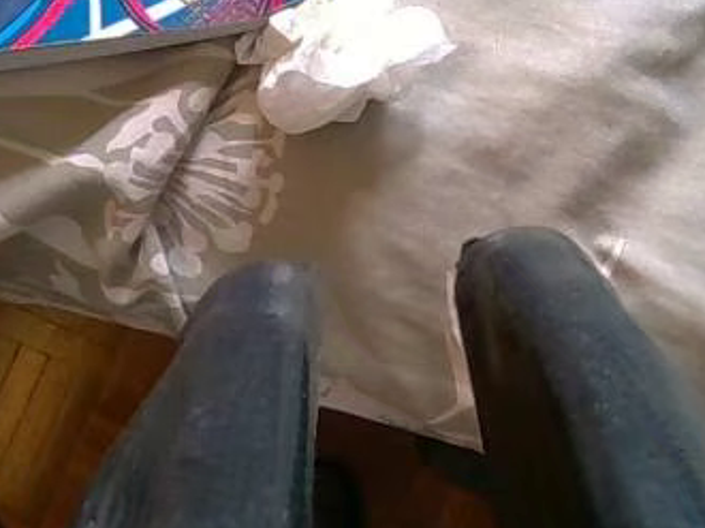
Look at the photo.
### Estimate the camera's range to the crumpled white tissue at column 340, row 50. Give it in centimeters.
19.9 cm

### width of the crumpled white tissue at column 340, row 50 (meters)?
0.029 m

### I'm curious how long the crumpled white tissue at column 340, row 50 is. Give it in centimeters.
4.4 cm

